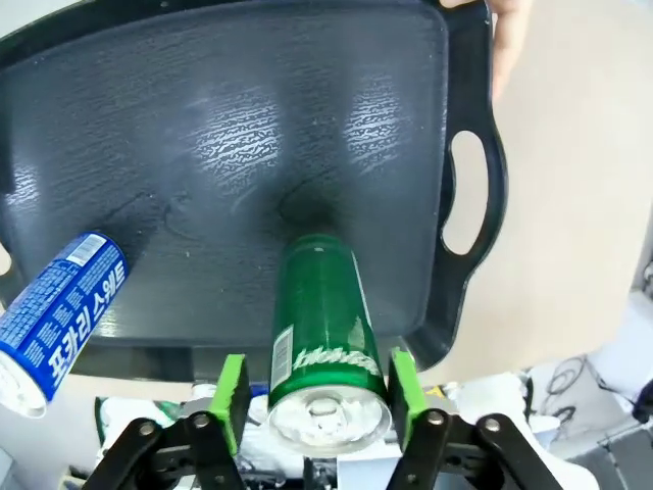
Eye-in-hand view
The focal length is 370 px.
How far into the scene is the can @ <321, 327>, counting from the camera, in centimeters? 14.8
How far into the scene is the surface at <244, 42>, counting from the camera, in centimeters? 21.1
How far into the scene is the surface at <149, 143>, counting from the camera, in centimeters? 23.3
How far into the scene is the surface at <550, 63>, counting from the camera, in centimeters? 33.9
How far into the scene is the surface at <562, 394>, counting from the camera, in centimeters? 199.2
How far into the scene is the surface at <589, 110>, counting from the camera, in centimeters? 36.3
